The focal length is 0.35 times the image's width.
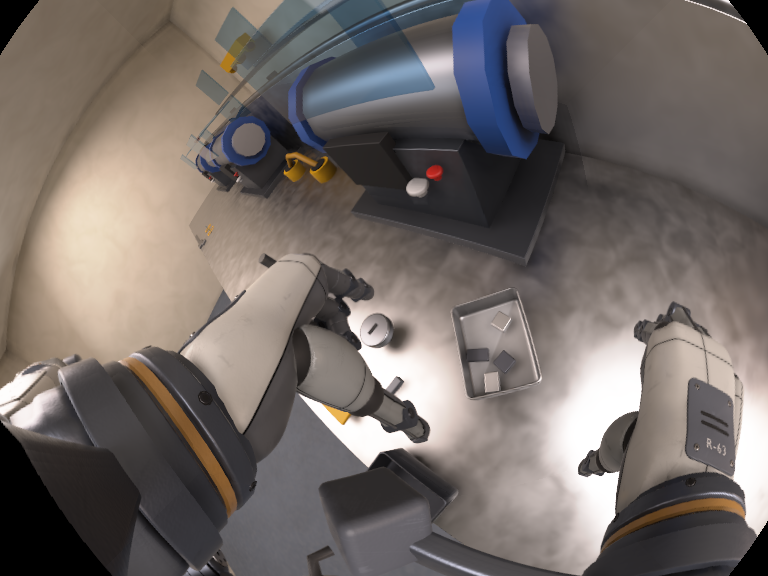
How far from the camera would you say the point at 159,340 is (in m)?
2.778

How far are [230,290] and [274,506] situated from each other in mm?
1766

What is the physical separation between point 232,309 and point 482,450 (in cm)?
43.5

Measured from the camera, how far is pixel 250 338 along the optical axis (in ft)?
0.248

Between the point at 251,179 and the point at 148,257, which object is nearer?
the point at 251,179

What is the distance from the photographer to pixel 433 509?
350mm

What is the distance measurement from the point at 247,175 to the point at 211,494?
58.61 inches

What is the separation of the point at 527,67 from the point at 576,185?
0.353 m

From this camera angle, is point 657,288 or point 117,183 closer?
point 657,288

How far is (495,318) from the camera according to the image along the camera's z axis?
0.433 metres

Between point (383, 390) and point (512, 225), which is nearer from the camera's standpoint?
point (383, 390)

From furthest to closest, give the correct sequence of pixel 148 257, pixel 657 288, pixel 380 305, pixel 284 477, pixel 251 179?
1. pixel 148 257
2. pixel 284 477
3. pixel 251 179
4. pixel 380 305
5. pixel 657 288

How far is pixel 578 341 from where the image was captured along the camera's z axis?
0.354m

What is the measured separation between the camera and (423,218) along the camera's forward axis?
1.950 ft

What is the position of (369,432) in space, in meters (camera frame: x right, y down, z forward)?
(-0.029, 0.284, 0.481)

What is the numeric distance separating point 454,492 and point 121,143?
388.1 centimetres

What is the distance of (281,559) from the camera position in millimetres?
1248

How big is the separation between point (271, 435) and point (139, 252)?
146.33 inches

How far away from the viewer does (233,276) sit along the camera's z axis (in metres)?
1.093

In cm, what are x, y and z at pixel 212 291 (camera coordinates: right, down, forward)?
(-236.0, 4.8, 321.3)

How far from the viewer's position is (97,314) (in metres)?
2.015

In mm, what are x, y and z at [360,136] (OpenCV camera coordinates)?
(-43, -280, 446)

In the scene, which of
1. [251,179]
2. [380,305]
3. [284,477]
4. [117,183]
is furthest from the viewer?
[117,183]
